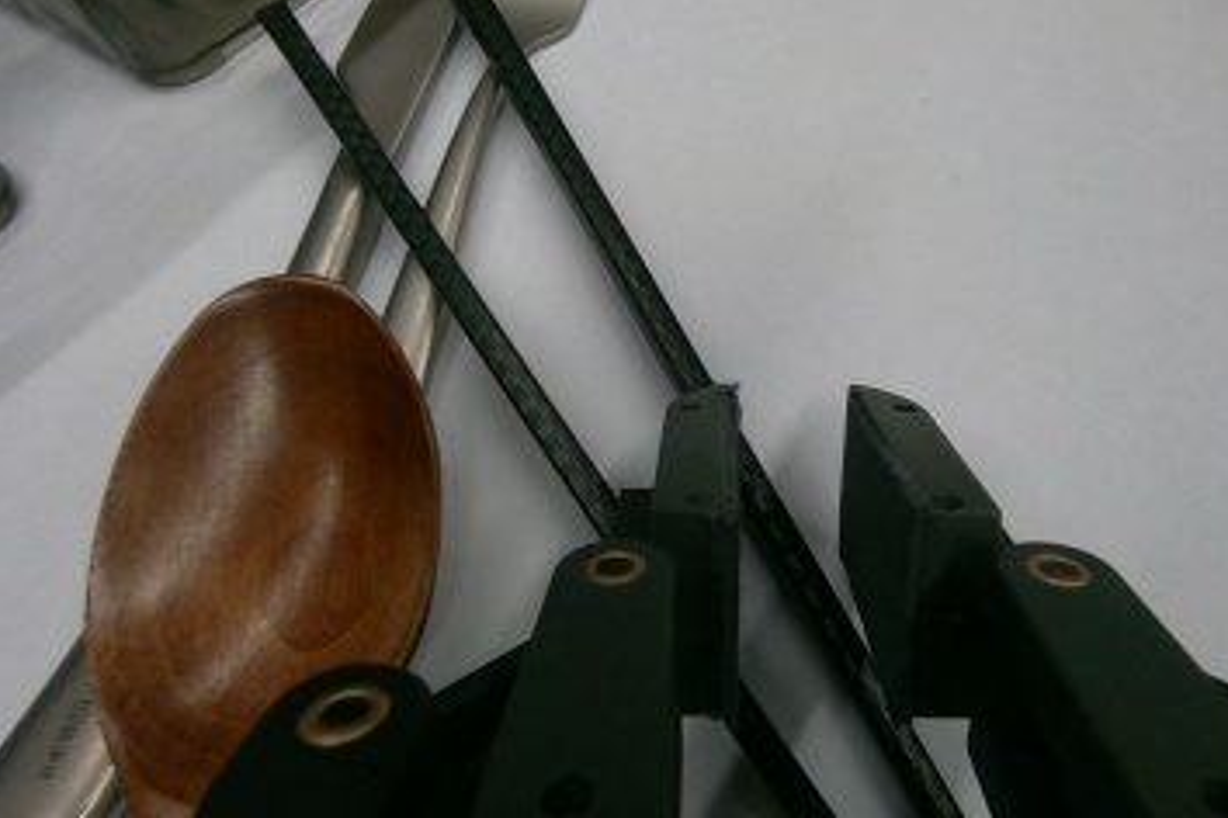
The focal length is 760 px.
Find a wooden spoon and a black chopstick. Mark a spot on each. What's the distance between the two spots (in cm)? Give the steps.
Wooden spoon: at (258, 507), depth ~ 9.8 cm
Black chopstick: at (806, 566), depth ~ 9.5 cm
Difference across the image ~ 7.1 cm
Depth difference = 9.8 - 9.5 = 0.3 cm
Distance = sqrt(difference across the image**2 + depth difference**2) = sqrt(7.1**2 + 0.3**2) = 7.1 cm
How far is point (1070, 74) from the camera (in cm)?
16.4
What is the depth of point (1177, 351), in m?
0.132
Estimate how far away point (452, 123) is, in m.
0.152
